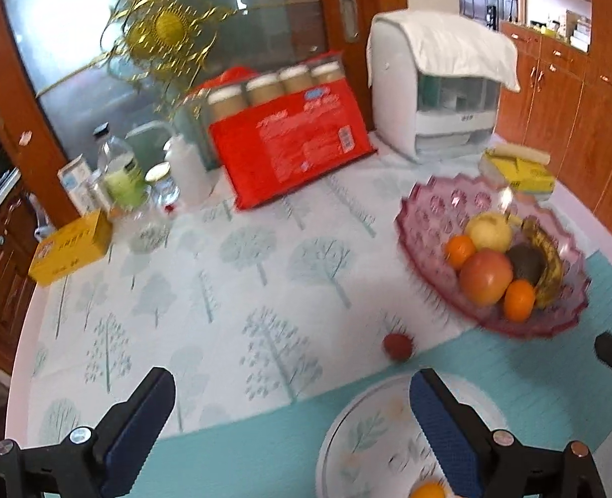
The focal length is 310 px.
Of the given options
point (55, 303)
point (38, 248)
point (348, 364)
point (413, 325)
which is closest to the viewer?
point (348, 364)

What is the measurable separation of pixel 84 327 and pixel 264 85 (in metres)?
0.476

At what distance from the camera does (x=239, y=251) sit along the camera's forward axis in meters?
0.448

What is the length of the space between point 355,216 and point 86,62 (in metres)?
0.601

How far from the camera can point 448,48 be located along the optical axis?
0.399m

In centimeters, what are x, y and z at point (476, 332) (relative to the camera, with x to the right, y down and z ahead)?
(20.4, 9.2, 31.8)

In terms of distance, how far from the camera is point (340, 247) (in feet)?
1.418

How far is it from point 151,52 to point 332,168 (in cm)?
42.1

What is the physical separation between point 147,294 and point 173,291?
0.045 metres

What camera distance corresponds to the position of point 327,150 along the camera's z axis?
0.520 metres

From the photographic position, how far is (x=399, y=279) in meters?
0.383

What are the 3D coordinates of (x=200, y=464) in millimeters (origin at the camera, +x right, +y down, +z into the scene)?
(-106, 214, 242)

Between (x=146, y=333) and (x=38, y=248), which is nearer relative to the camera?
(x=146, y=333)

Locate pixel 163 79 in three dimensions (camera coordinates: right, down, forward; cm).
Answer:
(-27.2, -34.6, 50.1)

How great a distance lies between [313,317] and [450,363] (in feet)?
0.556

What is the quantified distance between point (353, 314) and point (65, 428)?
0.413 metres

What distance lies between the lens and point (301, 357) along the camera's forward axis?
322mm

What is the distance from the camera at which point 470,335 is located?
12.46 inches

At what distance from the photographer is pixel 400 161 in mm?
582

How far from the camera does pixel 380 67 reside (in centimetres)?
50.4

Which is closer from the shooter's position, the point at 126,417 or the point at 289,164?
the point at 126,417

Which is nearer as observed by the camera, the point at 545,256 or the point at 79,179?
the point at 545,256

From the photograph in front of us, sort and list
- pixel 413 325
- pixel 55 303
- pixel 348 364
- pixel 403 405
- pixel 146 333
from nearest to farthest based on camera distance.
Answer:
pixel 403 405 < pixel 348 364 < pixel 413 325 < pixel 146 333 < pixel 55 303
